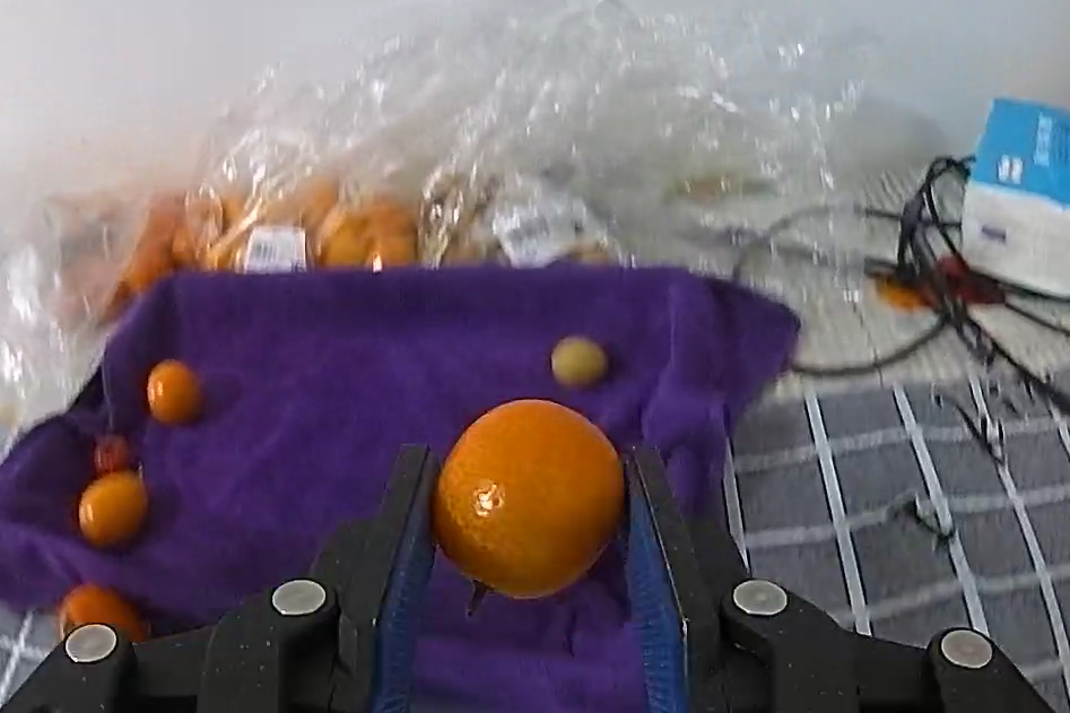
(1) Please tell me whether the cloth or the grey checked cover is farther from the camera.
Solution: cloth
(2) Please tell me whether the blue-white box or the mandarin is farther from the camera.
Solution: blue-white box
(3) Is the mandarin small enough across to fit a 69 millimeters opening?
Solution: yes
(4) Could you tell me how far apart the cloth at x=261, y=480 and the mandarin at x=528, y=498 really are in mm? Leave out the unit.
Solution: 252
